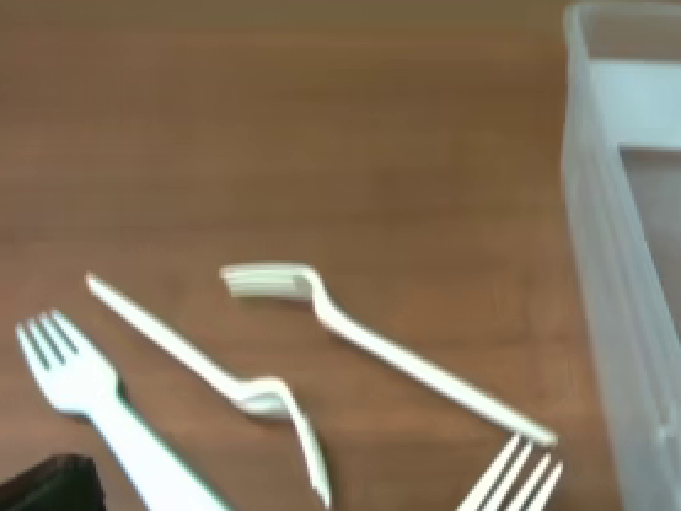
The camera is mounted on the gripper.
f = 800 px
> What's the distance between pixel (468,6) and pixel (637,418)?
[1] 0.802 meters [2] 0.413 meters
[2] 0.413 meters
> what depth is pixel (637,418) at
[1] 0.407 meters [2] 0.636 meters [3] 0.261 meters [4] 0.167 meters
[3] 0.261 meters
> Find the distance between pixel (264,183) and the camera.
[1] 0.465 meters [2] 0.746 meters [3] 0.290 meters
[1] 0.465 meters
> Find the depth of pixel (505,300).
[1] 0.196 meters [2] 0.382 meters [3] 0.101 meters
[2] 0.382 meters
